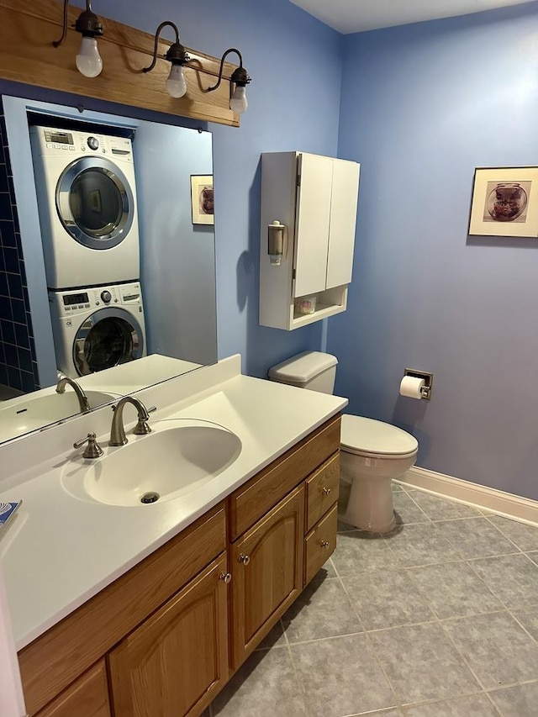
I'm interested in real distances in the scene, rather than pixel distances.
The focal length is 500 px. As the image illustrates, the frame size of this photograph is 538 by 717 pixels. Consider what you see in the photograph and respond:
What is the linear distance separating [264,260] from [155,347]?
70 centimetres

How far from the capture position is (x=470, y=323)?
2.58 m

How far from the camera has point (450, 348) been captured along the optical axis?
2664mm

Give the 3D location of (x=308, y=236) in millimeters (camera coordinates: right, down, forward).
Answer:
(172, -536, 2213)

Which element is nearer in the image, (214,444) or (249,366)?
(214,444)

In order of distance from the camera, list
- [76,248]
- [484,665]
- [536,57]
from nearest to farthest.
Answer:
[76,248] → [484,665] → [536,57]

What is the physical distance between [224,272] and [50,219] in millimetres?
809

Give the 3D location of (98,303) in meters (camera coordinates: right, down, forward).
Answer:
(-0.54, -0.17, 1.60)

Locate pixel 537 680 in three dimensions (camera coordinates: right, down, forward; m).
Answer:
(0.93, 1.11, 1.74)

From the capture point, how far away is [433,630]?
1.94m

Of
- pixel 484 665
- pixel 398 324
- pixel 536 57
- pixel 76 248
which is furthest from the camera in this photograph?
pixel 398 324

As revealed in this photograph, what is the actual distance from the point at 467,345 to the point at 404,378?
0.37 meters

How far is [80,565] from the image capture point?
104 cm

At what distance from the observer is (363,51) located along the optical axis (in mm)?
2574

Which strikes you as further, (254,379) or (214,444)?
(254,379)

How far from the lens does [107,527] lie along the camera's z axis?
45.6 inches

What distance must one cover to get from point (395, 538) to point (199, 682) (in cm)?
136

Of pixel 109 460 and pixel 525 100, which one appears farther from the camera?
pixel 525 100

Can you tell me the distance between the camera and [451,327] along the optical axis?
2.64 m

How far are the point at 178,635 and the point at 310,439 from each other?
754 mm

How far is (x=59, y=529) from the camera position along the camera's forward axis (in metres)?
1.15

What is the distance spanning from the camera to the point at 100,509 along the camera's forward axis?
1.23m

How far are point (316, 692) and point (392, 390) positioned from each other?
163 cm
